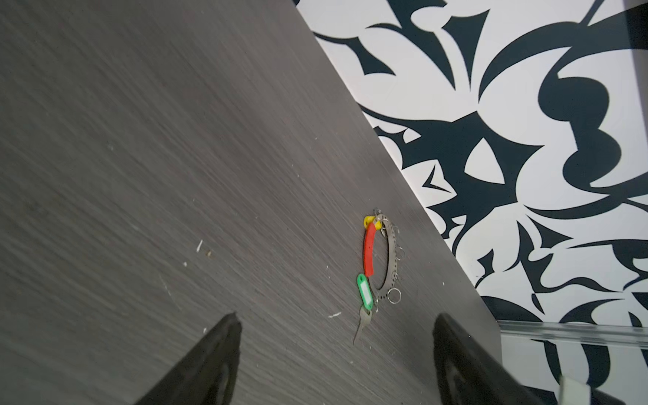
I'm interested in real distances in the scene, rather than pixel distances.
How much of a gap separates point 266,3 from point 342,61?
0.165 metres

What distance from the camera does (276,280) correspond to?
0.284 metres

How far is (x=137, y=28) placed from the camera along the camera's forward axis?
0.237 meters

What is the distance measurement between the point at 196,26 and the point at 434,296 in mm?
594

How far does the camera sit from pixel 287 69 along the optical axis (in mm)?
370

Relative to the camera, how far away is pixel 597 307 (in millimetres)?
641

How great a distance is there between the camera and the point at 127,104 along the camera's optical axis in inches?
8.66

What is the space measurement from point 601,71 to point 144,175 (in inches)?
23.70

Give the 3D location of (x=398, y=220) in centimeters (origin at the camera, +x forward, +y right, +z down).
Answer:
(50.0, 15.3, 3.2)

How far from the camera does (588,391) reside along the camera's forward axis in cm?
24.8

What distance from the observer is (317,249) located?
13.16 inches

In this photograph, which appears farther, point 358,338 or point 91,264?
point 358,338

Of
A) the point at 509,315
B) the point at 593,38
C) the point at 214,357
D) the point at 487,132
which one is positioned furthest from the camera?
the point at 509,315

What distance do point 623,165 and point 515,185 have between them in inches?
6.22

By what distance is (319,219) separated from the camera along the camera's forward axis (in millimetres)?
350

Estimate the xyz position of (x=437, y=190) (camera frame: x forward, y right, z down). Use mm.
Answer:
(590, 277, -28)

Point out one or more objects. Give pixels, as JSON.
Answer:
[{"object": "keyring", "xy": [391, 252]}]

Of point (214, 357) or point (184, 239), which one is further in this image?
point (184, 239)
